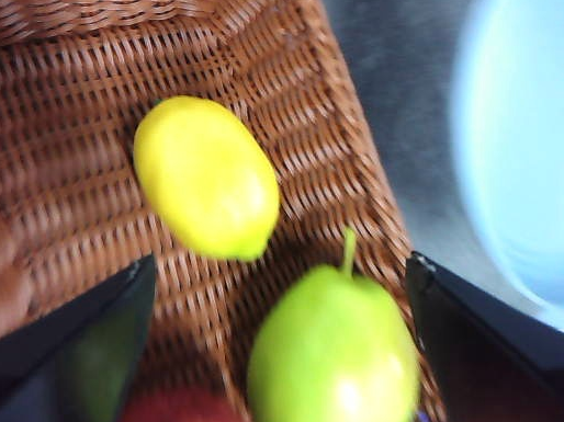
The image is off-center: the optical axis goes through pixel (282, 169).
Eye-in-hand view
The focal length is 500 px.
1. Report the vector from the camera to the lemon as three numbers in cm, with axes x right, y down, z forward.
[-3.2, 0.4, 20.5]
